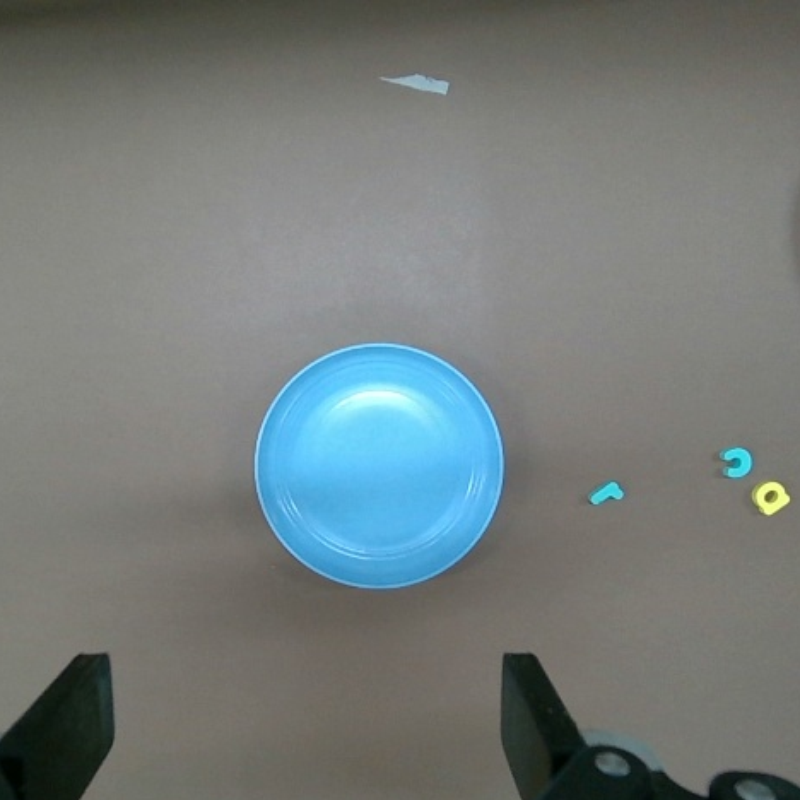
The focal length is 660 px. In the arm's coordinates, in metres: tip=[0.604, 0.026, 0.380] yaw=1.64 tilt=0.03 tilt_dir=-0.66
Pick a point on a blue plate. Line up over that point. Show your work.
Blue plate: at (380, 465)
Where the gripper would land: (349, 441)
Offset right in the picture ≈ 0.025 m
Offset up in the picture ≈ -0.021 m
Picture right, in the arm's axes = (cos(yaw), sin(yaw)) = (cos(1.64), sin(1.64)) = (-0.069, 0.998)
Picture up, in the arm's axes = (-sin(yaw), cos(yaw)) = (-0.998, -0.069)
Move = offset right · picture right + offset up · picture up = 0.025 · (-0.069, 0.998) + (-0.021) · (-0.998, -0.069) = (0.019, 0.026) m
New position = tip + move = (0.604, 0.026) + (0.019, 0.026) = (0.623, 0.052) m
Distance to move = √(0.019² + 0.026²) = 0.032 m
Lined up before the move (within 0.02 m)? 0.032 ≥ 0.02, so no
